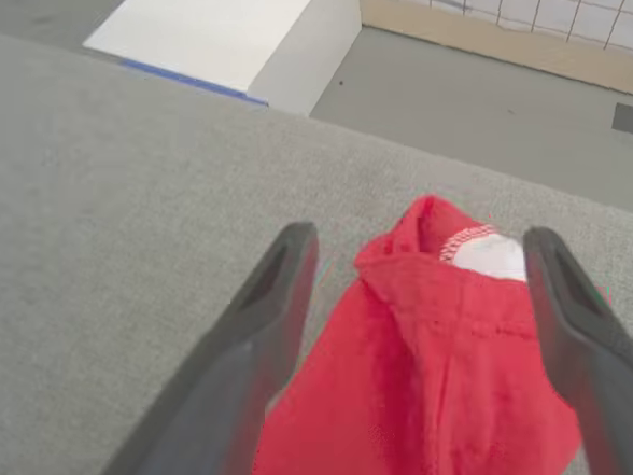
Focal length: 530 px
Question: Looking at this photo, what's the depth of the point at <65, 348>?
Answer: 22.2 centimeters, roughly.

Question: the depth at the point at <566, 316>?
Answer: Depth: 8.0 centimeters.

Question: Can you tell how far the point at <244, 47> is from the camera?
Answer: 61.2 centimeters from the camera.

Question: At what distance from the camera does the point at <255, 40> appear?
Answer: It's roughly 61.7 centimeters from the lens.

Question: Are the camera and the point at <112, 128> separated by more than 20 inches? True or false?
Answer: false

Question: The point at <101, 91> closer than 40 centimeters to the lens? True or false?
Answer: true

